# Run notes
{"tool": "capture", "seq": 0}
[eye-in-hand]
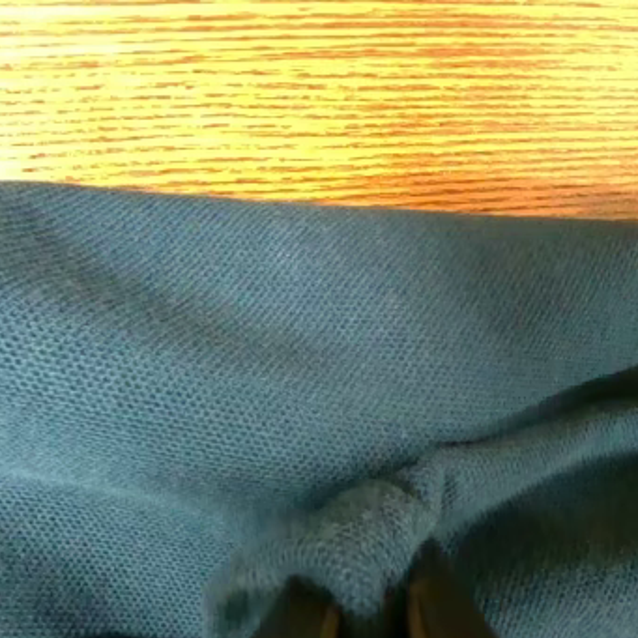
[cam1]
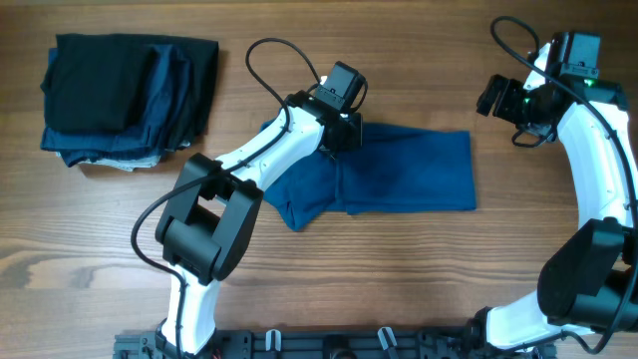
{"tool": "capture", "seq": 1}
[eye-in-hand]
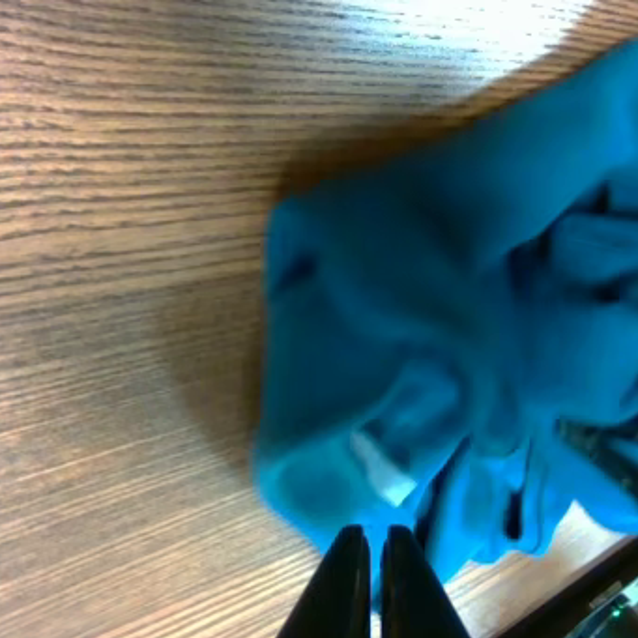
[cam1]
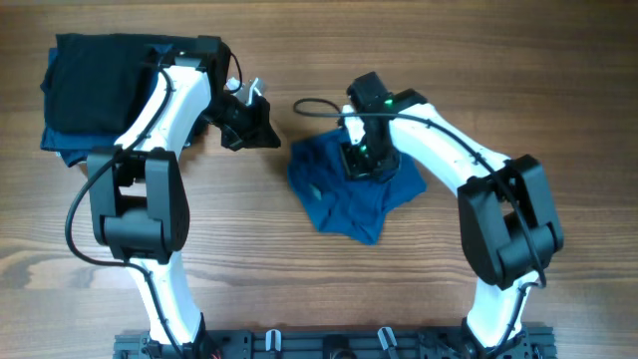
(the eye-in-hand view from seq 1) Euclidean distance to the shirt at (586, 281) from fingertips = 12.7 cm
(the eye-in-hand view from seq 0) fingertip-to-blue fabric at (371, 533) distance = 1.2 cm
